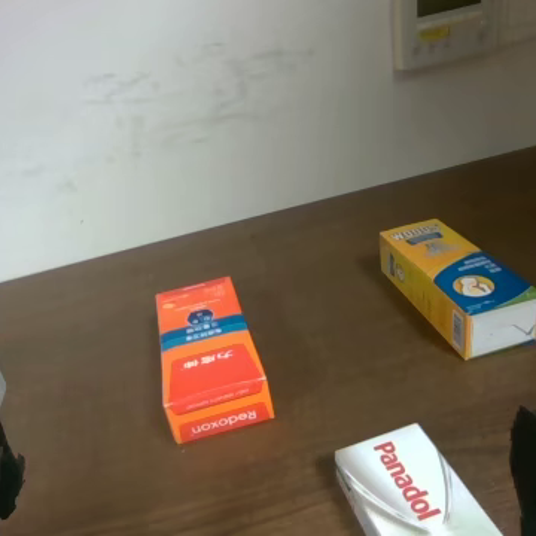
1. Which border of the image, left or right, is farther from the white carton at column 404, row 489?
Left
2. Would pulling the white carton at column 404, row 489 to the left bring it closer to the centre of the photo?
Yes
